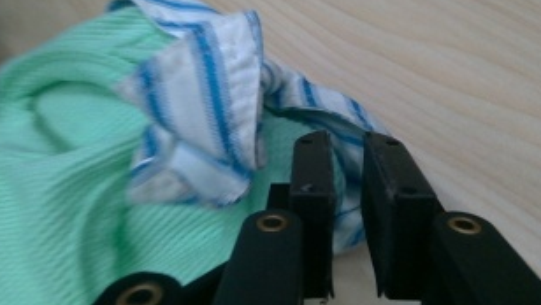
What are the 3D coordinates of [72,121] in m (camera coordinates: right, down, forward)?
(-0.076, -0.012, 0.155)

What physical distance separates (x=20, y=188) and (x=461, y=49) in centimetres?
17.3

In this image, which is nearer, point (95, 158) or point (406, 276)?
point (406, 276)

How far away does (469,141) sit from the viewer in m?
0.141

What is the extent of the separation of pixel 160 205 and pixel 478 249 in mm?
84

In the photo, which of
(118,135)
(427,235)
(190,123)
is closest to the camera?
(427,235)

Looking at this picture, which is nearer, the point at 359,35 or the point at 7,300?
the point at 7,300

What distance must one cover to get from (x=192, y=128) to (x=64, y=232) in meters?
0.043

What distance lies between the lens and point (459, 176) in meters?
0.135

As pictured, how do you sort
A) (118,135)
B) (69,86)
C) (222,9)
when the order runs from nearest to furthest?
(118,135)
(69,86)
(222,9)

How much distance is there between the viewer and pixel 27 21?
20.4 cm

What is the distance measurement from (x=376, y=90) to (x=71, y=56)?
12.1 centimetres

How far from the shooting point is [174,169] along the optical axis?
0.102 m

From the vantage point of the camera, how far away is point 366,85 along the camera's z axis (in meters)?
0.159

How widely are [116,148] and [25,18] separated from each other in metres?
0.135

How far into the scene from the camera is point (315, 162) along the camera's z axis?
84 millimetres

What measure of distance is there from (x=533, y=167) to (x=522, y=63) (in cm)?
5.1

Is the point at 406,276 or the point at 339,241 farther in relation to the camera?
the point at 339,241

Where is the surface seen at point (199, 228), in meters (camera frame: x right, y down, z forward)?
(-0.019, 0.021, 0.110)

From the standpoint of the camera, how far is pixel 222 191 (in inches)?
3.89

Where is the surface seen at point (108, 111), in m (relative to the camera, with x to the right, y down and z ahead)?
(-0.062, -0.016, 0.152)

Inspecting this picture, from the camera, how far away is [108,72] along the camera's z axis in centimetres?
14.7

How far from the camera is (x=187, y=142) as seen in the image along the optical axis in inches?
4.10
